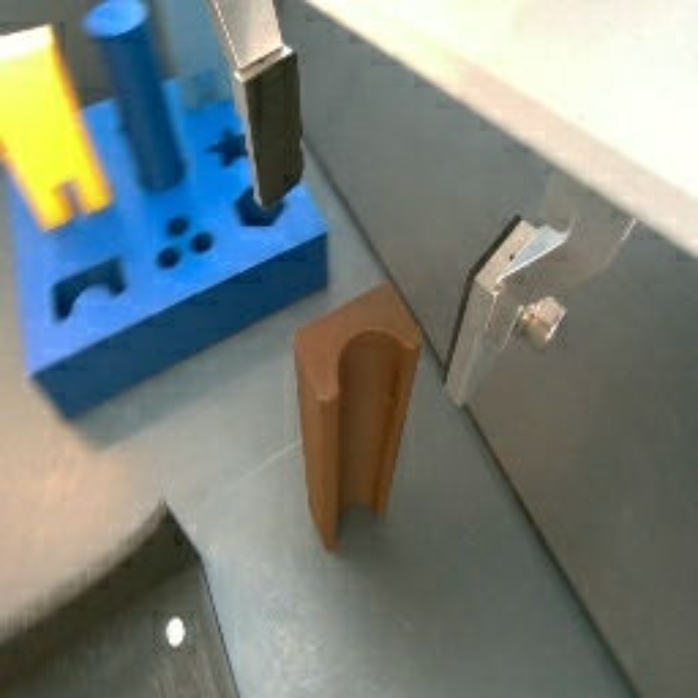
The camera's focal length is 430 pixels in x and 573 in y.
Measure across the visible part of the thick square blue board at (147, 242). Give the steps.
Real size ≈ 22.0 cm
Edges: (84, 120), (202, 347)
Size in pixels = √((202 - 84)² + (347 - 120)²) = 256 px
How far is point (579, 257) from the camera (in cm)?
9.6
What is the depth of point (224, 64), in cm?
40.7
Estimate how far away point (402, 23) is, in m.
0.094
